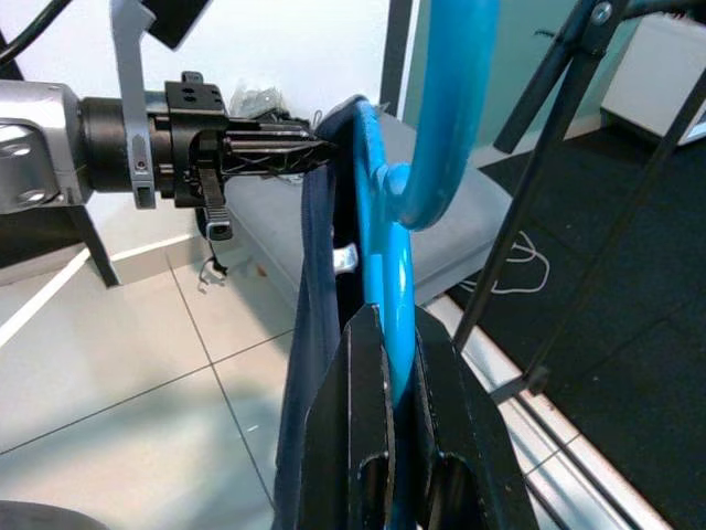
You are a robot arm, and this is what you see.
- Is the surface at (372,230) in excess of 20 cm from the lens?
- No.
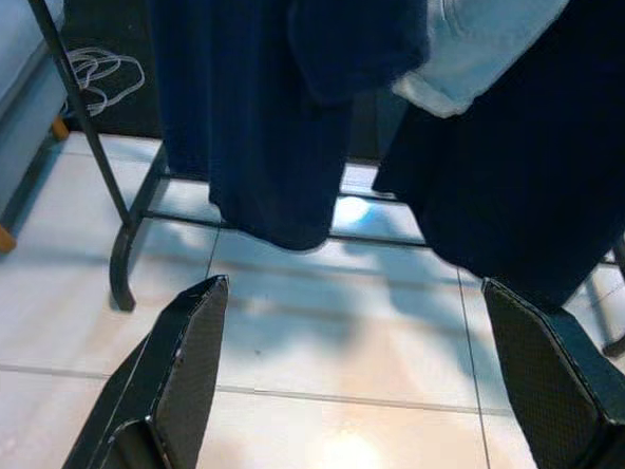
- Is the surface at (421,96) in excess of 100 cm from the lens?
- No.
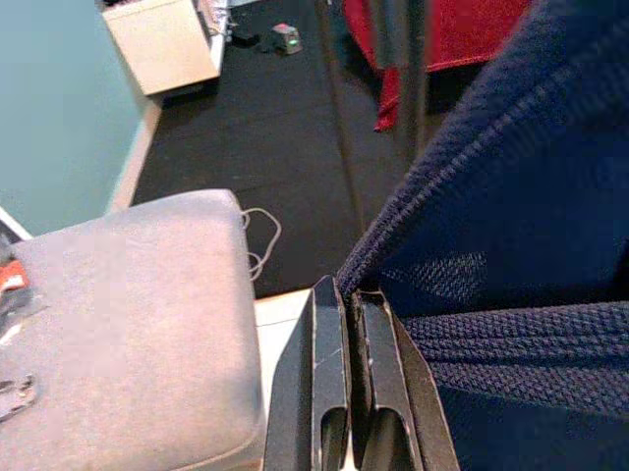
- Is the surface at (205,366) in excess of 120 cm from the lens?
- No.
